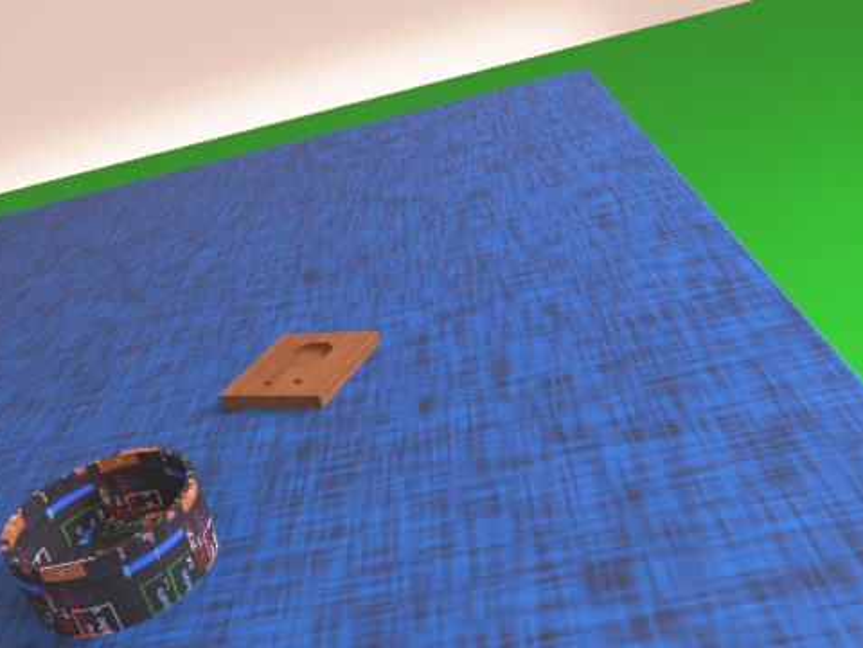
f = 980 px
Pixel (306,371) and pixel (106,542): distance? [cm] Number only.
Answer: 19.0
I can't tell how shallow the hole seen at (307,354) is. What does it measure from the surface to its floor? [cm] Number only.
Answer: 0.5
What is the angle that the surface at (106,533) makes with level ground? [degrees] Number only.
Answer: 0
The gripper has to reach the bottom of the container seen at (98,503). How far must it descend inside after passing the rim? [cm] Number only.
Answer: 3.7
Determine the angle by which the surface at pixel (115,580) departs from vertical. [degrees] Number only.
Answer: 1
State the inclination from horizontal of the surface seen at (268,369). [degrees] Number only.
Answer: 0
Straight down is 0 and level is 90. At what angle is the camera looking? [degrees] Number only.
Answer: 66
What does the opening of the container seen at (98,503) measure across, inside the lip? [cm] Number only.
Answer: 9.8
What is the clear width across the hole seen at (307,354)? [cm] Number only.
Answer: 3.8
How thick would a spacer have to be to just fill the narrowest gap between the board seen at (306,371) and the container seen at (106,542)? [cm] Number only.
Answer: 11.5
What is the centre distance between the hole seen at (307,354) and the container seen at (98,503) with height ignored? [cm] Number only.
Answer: 22.4
